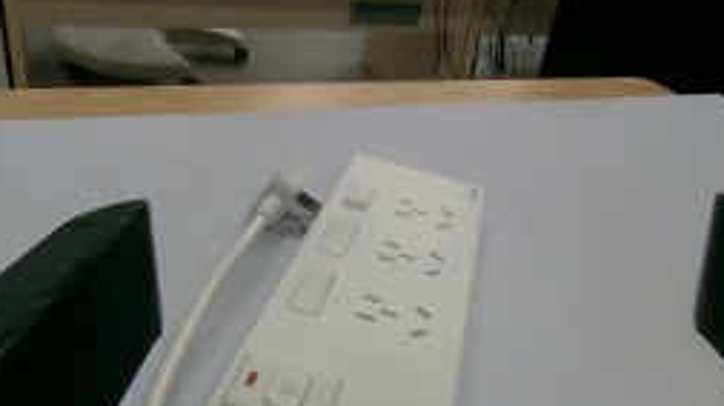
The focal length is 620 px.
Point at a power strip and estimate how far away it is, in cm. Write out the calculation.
Location: (364, 307)
Endpoints: (268, 308), (459, 360)
Span in pixels = √((459 − 268)² + (360 − 308)²) = 198 px
Physical span ≈ 8.2 cm
Distance from the camera = focal length × physical span ÷ span in pixels = 620 × 8.2 ÷ 198 = 25.7 cm
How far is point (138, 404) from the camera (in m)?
0.241
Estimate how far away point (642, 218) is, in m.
0.435
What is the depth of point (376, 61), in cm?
229.0
